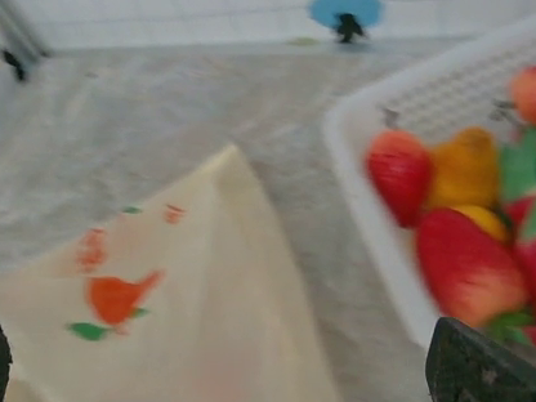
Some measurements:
Question: Lateral offset, tool tip to the bag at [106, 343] in m? Just the number. Count right as positive.
Answer: -0.055

Question: After going 0.048 m forward, am I still short of the bag? Return a boolean.
Answer: true

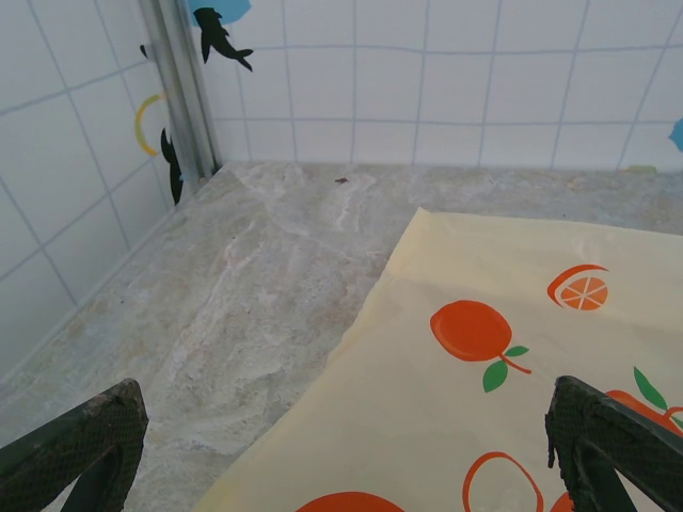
Question: Lateral offset, tool tip to the fruit at [467, 328] in m? Just the number. Use signs: + is right.
Answer: 0.077

Question: After going 0.24 m forward, am I still short of the fruit at [467, 328]? Return a boolean.
Answer: false

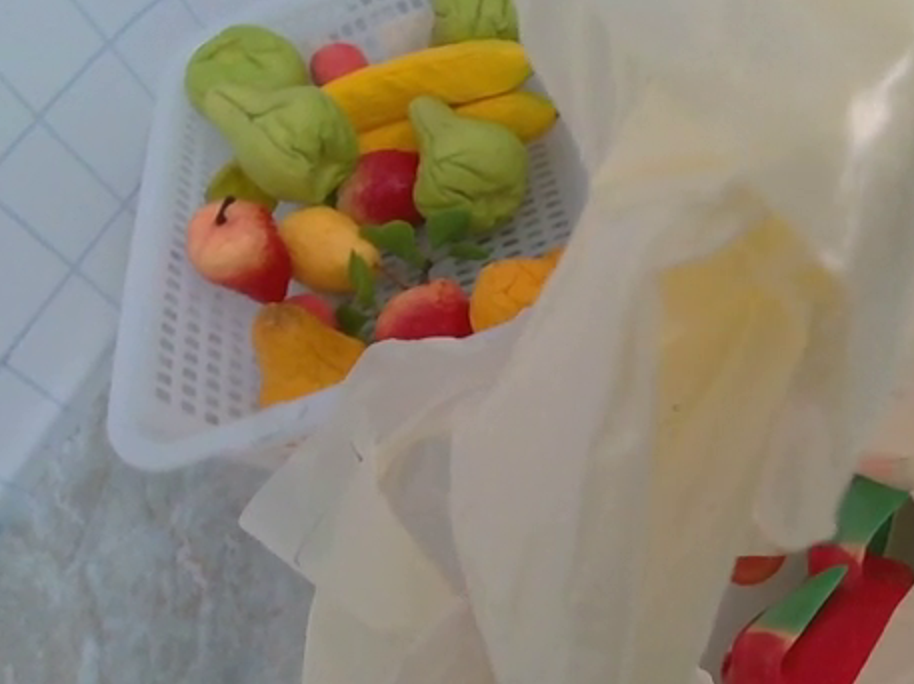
Question: Lateral offset, tool tip to the white basket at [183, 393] in m? Just the number. Count right as positive.
Answer: -0.191

Question: After going 0.2 m forward, am I still short of the white basket? Return a boolean.
Answer: true

